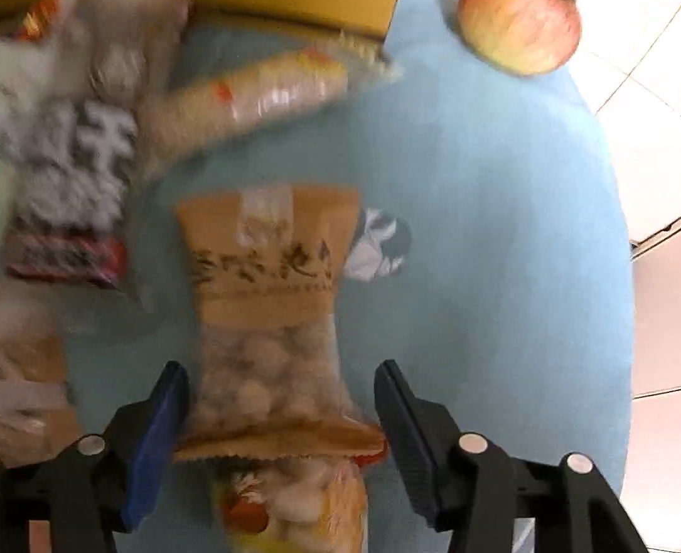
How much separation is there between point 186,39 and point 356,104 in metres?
0.106

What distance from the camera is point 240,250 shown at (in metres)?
0.118

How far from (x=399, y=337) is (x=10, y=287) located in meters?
0.164

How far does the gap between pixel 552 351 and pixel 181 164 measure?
0.181 m

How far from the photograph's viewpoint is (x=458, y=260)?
0.157 metres

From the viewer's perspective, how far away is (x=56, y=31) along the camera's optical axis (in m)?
0.115

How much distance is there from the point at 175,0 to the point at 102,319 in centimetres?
13.0

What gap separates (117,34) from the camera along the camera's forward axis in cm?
10.1

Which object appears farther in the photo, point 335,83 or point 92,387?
point 335,83

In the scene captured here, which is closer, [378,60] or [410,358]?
[410,358]

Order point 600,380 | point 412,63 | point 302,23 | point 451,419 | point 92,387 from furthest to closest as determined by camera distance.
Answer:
point 412,63 > point 302,23 > point 600,380 > point 92,387 > point 451,419

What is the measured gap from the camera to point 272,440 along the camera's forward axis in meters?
0.091

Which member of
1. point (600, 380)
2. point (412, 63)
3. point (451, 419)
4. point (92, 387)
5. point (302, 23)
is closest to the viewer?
point (451, 419)

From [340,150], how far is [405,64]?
78 mm

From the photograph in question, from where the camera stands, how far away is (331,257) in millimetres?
122

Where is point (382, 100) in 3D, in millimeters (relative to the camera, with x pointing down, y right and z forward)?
(-88, 24, 181)

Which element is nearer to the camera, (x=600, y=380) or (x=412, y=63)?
(x=600, y=380)

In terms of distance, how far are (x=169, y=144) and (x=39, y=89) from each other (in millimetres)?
69

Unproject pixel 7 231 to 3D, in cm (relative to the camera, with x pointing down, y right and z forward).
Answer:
(-1.5, -10.9, 9.2)

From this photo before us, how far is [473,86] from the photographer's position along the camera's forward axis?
0.197 metres

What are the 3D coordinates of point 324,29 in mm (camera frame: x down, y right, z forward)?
(-132, -4, 177)

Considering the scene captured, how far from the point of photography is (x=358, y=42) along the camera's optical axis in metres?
0.182

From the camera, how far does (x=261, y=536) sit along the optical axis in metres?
0.083
